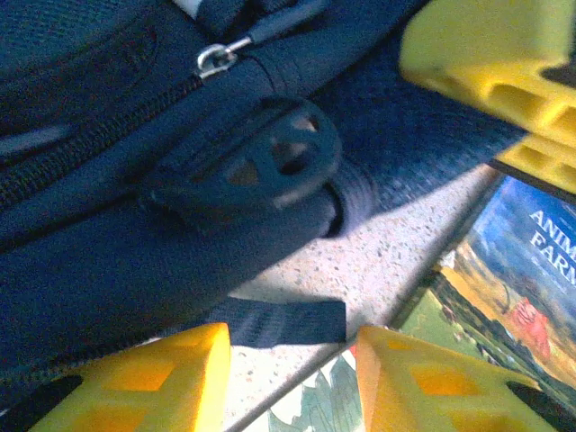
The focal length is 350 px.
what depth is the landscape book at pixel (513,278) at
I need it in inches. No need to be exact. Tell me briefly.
From the lens, the landscape book at pixel (513,278) is about 10 in away.

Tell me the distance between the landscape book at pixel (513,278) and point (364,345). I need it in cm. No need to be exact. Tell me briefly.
The real-world distance between the landscape book at pixel (513,278) and point (364,345) is approximately 22 cm.

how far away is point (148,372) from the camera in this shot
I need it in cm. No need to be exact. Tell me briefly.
In camera coordinates, point (148,372) has a depth of 7 cm.

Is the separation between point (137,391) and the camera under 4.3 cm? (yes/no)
No.

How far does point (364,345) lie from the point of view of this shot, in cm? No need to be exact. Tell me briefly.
The z-distance from the camera to point (364,345) is 8 cm.

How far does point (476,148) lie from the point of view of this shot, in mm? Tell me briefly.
The camera is separated from point (476,148) by 84 mm.

